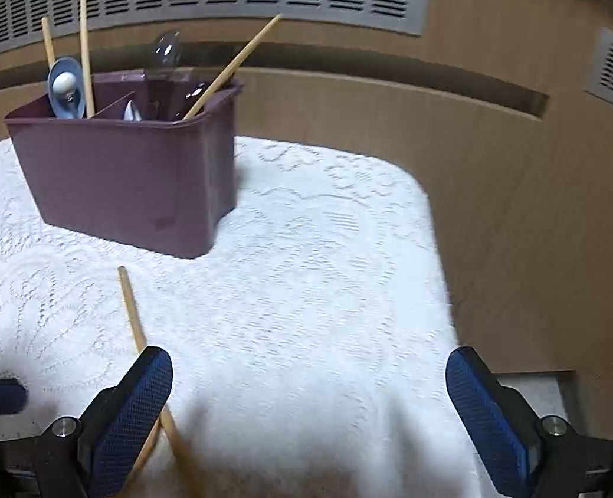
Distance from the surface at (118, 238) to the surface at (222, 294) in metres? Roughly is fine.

0.10 m

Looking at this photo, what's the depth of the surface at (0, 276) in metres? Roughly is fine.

0.21 m

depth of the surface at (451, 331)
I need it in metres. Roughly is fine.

0.22 m

